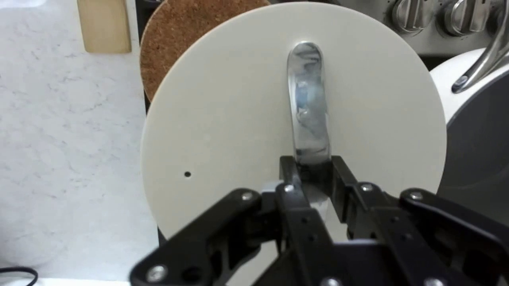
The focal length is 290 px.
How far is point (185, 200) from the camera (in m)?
0.188
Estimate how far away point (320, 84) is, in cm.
15.9
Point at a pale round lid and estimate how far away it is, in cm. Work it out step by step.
Pixel: (218, 136)
Edges: (143, 133), (433, 85)
Span in the image = sqrt((433 - 143)^2 + (133 - 85)^2) = 294 px
Real span: about 17.4 cm
Depth = focal length * real span / span in the image = 290 * 17.4 / 294 = 17.2 cm
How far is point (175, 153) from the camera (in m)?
0.179
